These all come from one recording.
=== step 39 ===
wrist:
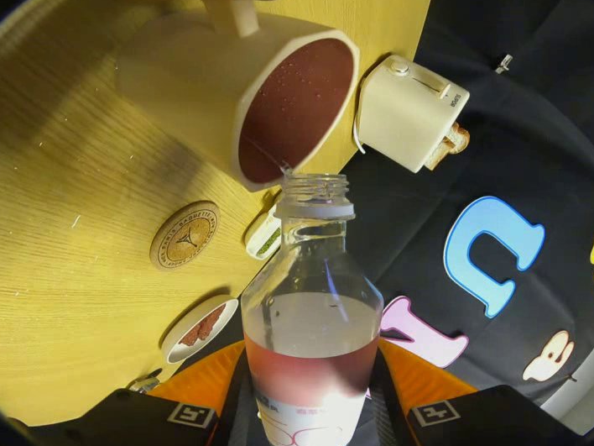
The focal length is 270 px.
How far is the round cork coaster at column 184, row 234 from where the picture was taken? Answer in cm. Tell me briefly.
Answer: It's roughly 23.0 cm from the lens.
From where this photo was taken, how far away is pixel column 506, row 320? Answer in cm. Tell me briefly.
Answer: Looks like 56.3 cm.
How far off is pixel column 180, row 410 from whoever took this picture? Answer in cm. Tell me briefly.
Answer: About 6.3 cm from the camera.
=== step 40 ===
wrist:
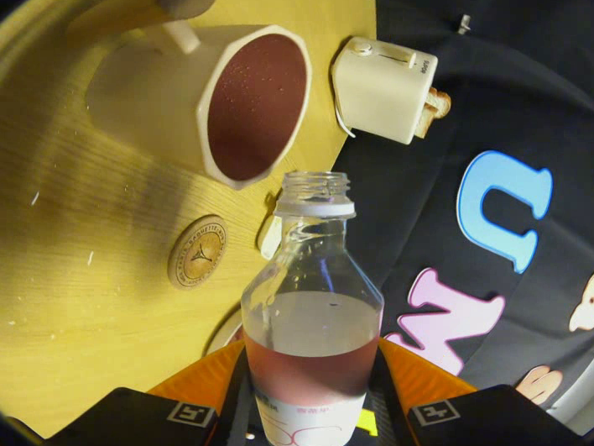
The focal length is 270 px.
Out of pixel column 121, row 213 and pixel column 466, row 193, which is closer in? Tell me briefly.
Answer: Pixel column 121, row 213 sits closer.
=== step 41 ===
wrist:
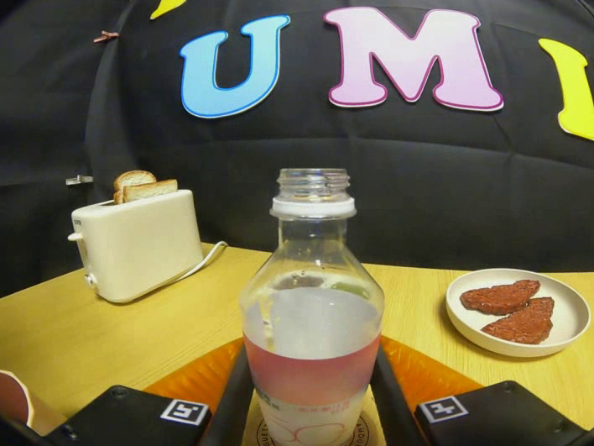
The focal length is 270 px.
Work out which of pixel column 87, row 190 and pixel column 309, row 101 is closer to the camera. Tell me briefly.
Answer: Pixel column 309, row 101, it seems.
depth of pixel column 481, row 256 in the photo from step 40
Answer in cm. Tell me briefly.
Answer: It's 58.1 cm away.
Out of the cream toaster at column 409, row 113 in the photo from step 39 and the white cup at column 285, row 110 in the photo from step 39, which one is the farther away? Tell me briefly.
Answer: It's the cream toaster.
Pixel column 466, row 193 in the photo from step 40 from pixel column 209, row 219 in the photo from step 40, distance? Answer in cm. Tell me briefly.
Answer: About 63.2 cm, straight-line.
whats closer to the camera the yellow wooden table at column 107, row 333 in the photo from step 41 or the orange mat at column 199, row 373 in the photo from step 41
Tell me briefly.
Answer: The nearer one is the orange mat.
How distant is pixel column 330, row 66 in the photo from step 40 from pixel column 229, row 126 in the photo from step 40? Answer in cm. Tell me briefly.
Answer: Roughly 35.4 cm.
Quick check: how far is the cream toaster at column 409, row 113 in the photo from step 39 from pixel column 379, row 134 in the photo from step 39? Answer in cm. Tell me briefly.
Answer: The distance is about 11.3 cm.
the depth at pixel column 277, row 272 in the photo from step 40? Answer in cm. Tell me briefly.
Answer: Roughly 10.4 cm.
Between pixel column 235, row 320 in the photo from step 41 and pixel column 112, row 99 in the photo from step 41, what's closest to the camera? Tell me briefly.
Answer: It looks like pixel column 235, row 320 in the photo from step 41 is nearer.
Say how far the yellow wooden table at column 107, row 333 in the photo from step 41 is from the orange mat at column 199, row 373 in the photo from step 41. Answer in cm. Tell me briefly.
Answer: roughly 27.4 cm
